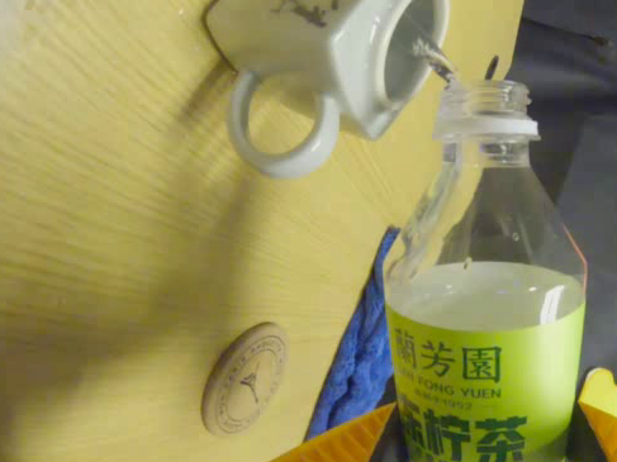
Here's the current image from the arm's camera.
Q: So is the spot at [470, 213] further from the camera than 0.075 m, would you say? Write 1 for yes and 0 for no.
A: 1
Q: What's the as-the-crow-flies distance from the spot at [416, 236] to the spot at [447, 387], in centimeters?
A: 4.7 cm
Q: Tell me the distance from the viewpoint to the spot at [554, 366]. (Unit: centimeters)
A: 8.5 cm
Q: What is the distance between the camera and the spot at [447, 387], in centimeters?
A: 9.3 cm
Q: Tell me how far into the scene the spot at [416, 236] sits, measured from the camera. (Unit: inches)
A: 4.2 in
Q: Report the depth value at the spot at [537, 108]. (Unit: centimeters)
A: 68.8 cm
